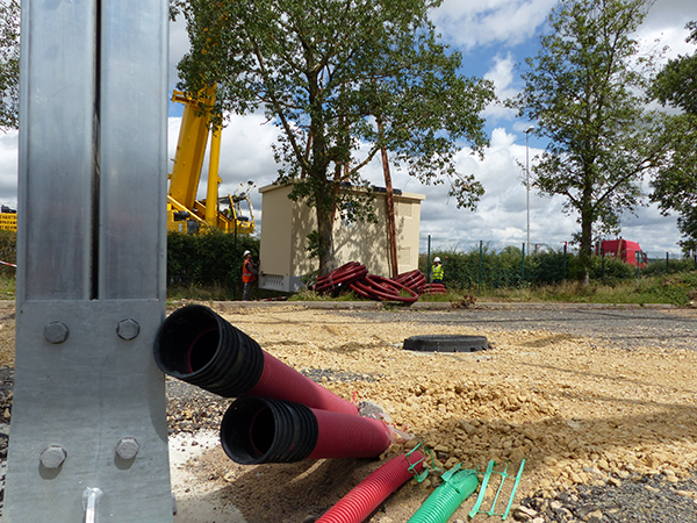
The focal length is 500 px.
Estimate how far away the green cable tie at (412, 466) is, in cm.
281.5
